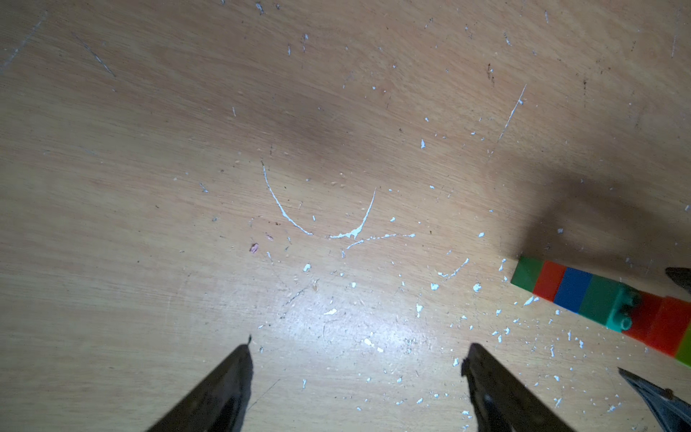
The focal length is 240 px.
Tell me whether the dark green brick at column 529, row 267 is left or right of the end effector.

right

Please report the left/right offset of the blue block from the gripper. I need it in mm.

right 182 mm

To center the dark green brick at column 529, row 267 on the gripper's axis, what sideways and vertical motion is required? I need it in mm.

right 184 mm; down 68 mm

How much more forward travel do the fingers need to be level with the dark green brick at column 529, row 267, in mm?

138 mm

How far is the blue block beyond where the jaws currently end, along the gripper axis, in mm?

90 mm

